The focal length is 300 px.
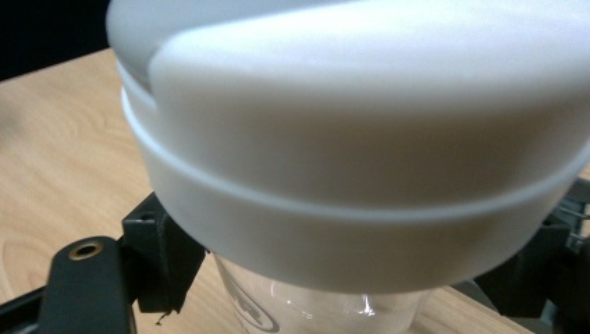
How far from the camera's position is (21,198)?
9.57 inches

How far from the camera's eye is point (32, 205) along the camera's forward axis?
0.24 meters

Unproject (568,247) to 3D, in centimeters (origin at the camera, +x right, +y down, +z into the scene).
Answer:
(6.1, 1.8, 6.7)

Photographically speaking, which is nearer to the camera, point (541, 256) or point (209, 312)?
point (541, 256)

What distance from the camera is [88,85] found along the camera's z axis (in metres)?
0.39

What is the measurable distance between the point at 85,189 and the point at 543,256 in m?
0.29

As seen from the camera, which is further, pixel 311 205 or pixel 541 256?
pixel 541 256

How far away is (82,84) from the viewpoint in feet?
1.27

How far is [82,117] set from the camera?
13.03 inches

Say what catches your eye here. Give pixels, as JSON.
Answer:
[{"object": "clear glossy cup", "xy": [320, 306]}]

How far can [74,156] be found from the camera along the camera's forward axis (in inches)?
11.12

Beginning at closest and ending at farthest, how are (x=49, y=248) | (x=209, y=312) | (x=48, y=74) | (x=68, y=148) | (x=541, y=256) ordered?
(x=541, y=256) < (x=209, y=312) < (x=49, y=248) < (x=68, y=148) < (x=48, y=74)

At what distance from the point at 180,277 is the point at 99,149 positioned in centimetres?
27.0

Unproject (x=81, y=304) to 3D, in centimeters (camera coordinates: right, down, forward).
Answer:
(-3.6, 2.3, 5.1)

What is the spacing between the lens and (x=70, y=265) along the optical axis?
0.06 metres

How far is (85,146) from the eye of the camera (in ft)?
0.96

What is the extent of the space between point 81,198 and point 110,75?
0.23m

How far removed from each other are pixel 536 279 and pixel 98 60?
540 millimetres
